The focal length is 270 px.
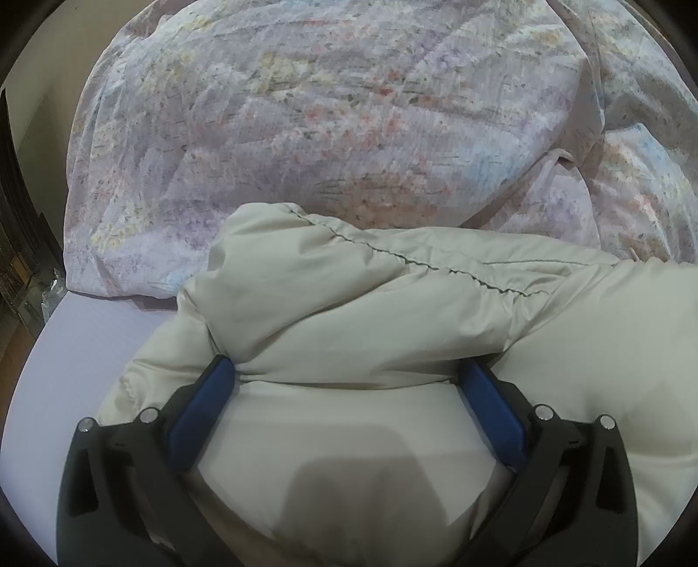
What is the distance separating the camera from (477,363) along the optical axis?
3.91 inches

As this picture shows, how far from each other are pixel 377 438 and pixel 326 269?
6.3cm

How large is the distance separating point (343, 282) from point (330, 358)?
2.9 centimetres

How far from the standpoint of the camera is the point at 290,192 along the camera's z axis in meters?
0.132

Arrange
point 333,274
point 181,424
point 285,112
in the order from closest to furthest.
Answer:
point 181,424
point 333,274
point 285,112

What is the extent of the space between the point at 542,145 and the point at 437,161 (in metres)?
0.070

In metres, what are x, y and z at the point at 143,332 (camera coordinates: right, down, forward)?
(-0.162, 0.038, 0.165)

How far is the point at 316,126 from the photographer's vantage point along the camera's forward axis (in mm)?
116

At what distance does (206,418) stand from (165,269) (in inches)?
5.11

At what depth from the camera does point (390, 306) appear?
94 mm

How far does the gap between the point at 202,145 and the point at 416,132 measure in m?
0.120

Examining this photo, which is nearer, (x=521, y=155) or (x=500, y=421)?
(x=500, y=421)

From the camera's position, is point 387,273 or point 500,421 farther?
point 387,273

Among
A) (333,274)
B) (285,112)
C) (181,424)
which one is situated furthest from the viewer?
(285,112)

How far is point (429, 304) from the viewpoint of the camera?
0.094 meters

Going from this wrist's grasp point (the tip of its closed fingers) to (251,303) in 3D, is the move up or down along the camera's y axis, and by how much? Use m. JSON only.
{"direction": "up", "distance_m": 0.028}

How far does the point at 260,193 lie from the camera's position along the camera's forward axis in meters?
0.135

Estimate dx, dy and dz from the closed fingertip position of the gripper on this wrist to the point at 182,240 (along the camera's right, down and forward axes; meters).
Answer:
(-0.115, -0.065, 0.030)

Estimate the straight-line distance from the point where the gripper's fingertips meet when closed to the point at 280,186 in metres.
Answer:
0.093

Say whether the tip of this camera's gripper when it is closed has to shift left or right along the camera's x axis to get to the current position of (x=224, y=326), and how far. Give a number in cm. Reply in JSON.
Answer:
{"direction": "left", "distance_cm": 5.0}

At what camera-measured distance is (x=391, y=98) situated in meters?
0.109

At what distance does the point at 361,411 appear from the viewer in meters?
0.094

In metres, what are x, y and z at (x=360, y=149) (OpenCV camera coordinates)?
(0.006, -0.065, 0.118)

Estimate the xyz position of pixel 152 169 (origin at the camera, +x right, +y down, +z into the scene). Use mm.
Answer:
(-138, -81, 139)

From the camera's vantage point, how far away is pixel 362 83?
106 mm

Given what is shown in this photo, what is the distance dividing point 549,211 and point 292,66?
162 mm
